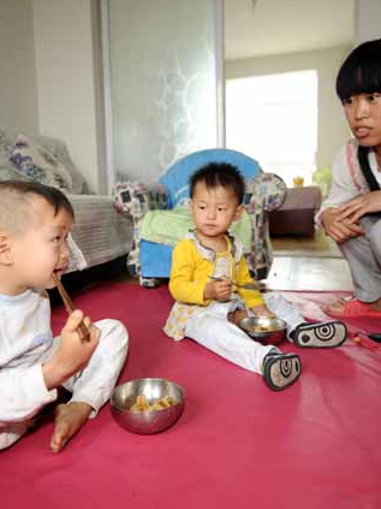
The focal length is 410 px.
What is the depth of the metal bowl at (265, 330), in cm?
129.2
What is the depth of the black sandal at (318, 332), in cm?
126.0
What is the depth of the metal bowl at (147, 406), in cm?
87.1
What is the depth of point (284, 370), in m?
1.02
